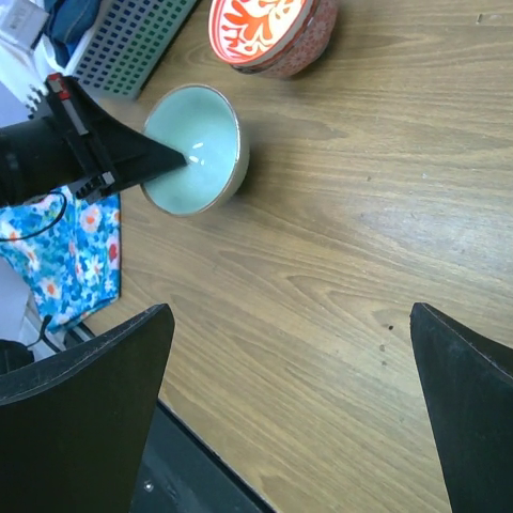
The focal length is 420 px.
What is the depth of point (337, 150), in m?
0.354
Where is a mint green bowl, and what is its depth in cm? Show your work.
Location: (192, 120)
Opposite edges: (193, 213), (198, 85)
Apparent size = sqrt((198 - 193)^2 + (213 - 85)^2) = 128 px
True size: about 12.1 cm
Depth = focal length * true size / apparent size = 420 * 12.1 / 128 = 39.7 cm
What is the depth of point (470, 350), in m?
0.098
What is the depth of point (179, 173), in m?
0.418
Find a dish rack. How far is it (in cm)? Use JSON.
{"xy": [119, 50], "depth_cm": 50.9}
